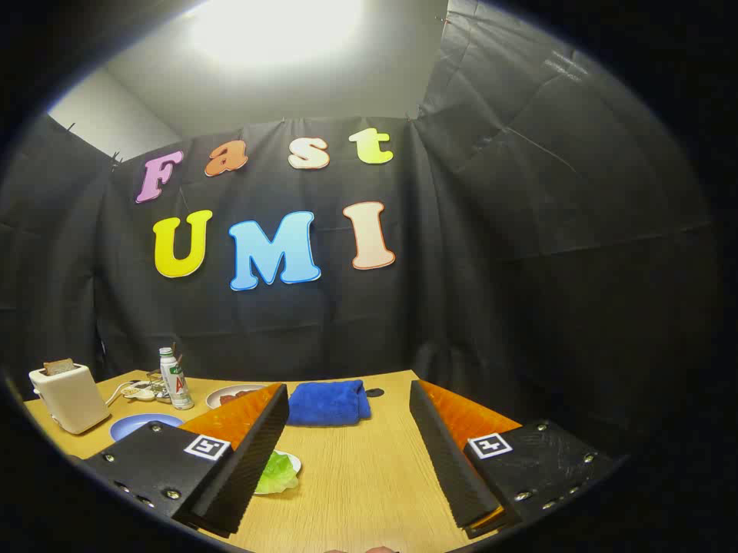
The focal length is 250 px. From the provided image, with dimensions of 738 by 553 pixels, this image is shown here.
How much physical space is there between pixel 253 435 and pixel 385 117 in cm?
147.0

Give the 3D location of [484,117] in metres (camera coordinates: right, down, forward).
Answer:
(0.366, -0.561, 0.556)

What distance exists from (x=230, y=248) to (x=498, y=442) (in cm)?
103.2

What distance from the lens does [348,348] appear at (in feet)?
2.94

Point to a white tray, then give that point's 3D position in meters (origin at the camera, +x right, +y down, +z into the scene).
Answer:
(294, 461), at (-0.115, 0.348, 0.289)

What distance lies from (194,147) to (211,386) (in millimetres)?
1303

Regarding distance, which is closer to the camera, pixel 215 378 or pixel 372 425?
pixel 372 425

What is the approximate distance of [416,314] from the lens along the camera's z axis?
38.25 inches

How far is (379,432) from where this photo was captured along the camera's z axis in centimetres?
39.9

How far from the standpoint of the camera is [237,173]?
928mm

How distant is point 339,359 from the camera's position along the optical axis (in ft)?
2.90

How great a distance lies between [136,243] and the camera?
2.594 ft

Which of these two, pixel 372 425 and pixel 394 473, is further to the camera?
pixel 372 425

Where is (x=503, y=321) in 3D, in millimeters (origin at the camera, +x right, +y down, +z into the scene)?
(388, 142, 642)

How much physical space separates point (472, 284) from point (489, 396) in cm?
42.8

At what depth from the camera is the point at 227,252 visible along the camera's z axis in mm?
880

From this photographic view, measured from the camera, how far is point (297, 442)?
14.50 inches
